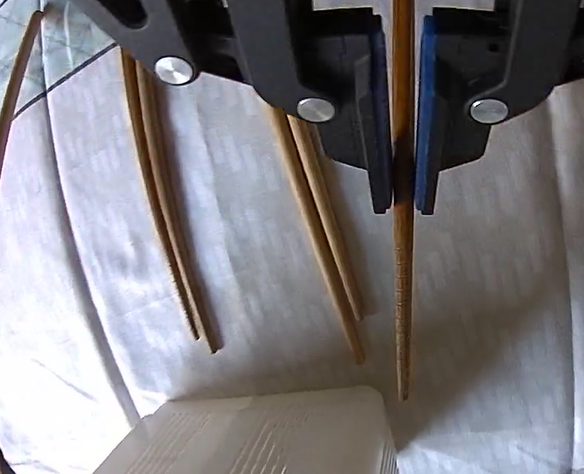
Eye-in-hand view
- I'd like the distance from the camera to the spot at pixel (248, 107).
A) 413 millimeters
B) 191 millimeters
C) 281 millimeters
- B
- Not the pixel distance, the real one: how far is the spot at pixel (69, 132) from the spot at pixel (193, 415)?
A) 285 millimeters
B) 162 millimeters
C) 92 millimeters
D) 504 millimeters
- B
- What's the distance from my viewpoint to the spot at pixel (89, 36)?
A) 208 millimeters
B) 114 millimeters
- A
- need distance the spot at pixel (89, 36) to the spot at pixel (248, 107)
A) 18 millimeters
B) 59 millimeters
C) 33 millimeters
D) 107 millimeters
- D
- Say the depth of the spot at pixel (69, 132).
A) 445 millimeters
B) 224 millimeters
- B
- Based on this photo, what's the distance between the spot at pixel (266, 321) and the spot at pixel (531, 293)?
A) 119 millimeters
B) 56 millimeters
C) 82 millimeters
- A
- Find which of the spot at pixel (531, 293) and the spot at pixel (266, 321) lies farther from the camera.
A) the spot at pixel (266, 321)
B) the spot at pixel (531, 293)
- A
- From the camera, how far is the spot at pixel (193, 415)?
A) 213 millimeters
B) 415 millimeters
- A
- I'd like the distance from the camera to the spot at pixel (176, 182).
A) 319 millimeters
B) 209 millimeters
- B
